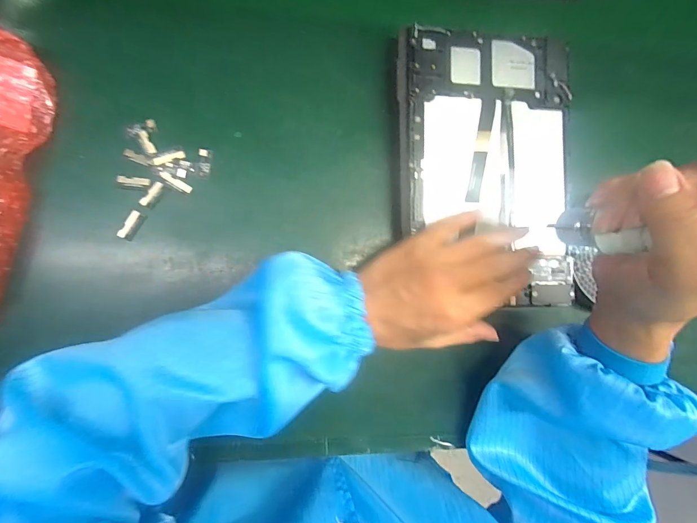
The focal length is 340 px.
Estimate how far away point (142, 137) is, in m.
0.283
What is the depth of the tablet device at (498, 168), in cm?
29.8
